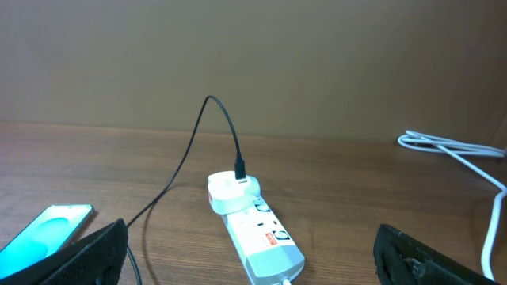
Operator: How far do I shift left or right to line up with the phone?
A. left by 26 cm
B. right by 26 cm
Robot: A. left by 26 cm
